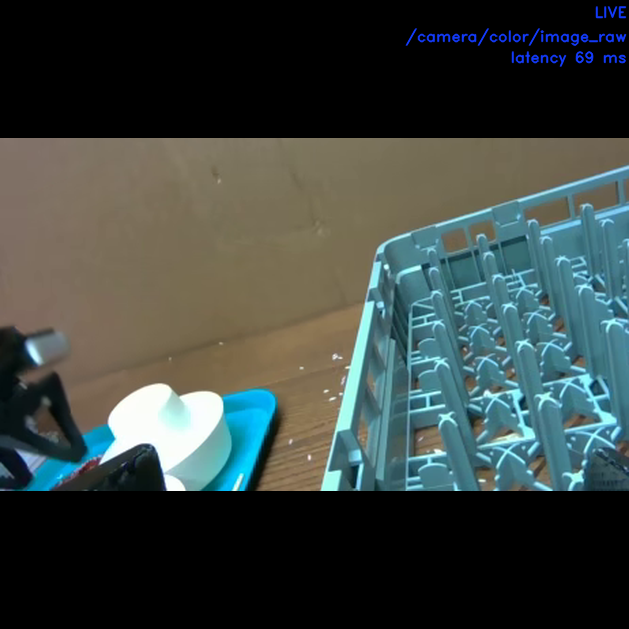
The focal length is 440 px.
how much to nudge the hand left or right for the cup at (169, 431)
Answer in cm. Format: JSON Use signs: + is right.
{"right_cm": -17.7}
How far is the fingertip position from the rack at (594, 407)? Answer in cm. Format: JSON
{"estimate_cm": 27.3}
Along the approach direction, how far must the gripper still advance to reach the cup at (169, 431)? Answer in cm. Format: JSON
{"estimate_cm": 23.0}
